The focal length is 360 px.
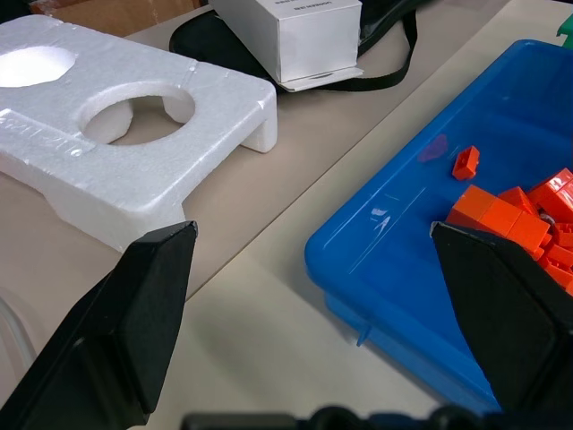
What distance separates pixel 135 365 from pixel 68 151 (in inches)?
7.74

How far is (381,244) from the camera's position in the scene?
243 mm

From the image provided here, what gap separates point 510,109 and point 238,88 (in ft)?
0.865

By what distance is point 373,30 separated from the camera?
41.3cm

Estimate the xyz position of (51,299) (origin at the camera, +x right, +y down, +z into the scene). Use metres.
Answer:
(-0.143, 0.050, 0.215)

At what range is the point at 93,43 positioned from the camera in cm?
30.4

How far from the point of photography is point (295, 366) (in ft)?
0.646

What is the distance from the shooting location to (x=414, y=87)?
1.251 ft

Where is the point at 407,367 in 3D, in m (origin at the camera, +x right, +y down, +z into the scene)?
(0.065, 0.081, 0.190)

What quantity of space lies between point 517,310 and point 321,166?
0.802 ft

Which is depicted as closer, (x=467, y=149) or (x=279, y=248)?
(x=279, y=248)

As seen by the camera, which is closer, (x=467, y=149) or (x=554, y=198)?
(x=554, y=198)

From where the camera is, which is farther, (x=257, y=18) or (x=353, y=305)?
(x=257, y=18)

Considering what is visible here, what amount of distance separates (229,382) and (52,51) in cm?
30.4

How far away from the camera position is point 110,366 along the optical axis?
0.198 ft

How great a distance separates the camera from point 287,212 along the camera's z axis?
0.884ft

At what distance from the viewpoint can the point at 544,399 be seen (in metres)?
0.062

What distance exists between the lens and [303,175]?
29.6cm

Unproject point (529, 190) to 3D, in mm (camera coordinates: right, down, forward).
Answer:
(175, -20, 253)

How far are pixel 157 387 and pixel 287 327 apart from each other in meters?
0.146

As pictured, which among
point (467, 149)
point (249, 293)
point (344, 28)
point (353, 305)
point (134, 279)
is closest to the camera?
point (134, 279)

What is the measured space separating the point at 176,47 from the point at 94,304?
39.5 cm

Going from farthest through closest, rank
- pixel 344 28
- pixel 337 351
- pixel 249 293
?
pixel 344 28, pixel 249 293, pixel 337 351
